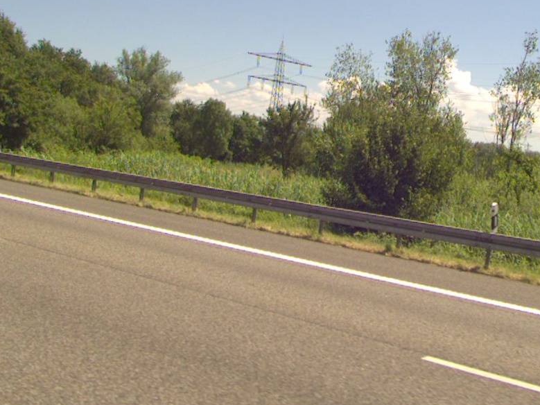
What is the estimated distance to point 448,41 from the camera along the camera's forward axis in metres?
46.2

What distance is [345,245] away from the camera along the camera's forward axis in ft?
48.0

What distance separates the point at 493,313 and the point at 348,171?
393 inches

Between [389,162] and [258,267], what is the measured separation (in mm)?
7734

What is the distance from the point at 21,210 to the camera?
47.4 ft

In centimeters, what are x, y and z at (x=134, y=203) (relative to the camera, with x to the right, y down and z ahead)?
(-359, 0, 1908)

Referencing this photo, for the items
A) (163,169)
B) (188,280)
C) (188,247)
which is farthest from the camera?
(163,169)

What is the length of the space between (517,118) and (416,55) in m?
8.30

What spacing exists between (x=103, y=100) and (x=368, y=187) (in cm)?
5187

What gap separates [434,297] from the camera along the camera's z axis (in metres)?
9.52

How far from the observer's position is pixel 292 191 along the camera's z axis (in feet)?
83.7

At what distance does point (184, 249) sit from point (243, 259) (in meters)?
1.07

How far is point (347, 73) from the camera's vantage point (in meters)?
44.7

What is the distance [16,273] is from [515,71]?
135 feet

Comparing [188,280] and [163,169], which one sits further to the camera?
[163,169]

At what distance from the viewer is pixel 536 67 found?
1784 inches

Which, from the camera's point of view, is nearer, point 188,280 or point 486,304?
point 188,280

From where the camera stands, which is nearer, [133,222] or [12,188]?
[133,222]

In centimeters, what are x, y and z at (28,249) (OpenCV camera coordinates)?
(-318, 59, 968)

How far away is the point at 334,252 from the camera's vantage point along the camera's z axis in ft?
44.0

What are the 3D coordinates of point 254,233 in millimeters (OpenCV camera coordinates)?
(-302, 644, 15410)

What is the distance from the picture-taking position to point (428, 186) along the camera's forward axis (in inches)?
707

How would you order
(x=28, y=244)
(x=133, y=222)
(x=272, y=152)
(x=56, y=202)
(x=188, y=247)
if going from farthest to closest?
(x=272, y=152) → (x=56, y=202) → (x=133, y=222) → (x=188, y=247) → (x=28, y=244)
